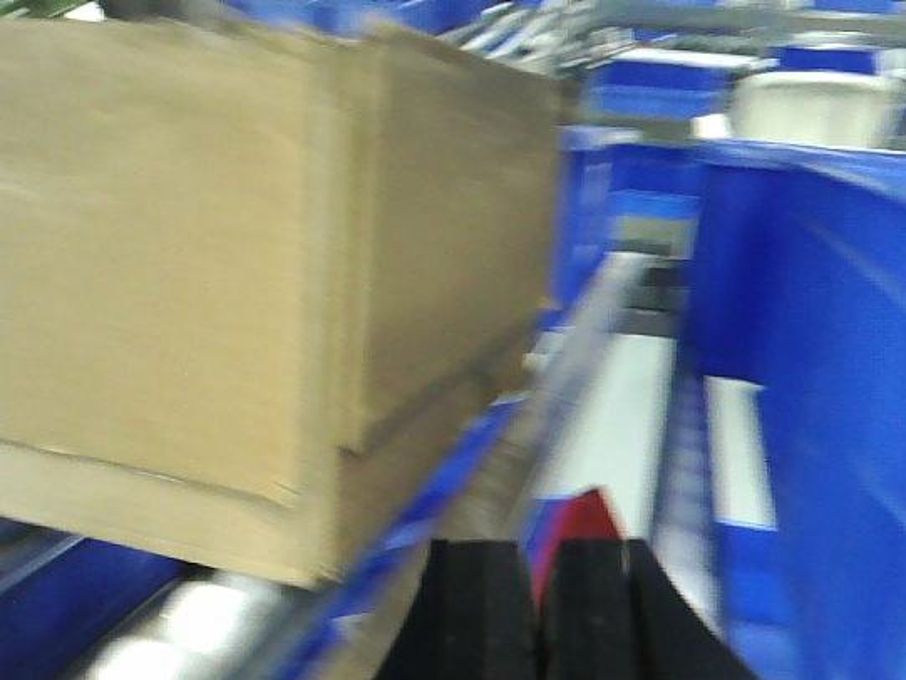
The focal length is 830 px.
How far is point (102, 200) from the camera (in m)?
0.28
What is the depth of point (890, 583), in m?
0.23
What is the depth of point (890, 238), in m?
0.28
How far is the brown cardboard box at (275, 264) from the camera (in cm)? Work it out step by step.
Real size ≈ 19.0 cm
Edges: (273, 576), (278, 32)
Size in the image = sqrt((278 - 273)^2 + (576 - 32)^2) = 544 px
Depth = focal length * real size / size in the image = 830 * 19.0 / 544 = 29.0 cm
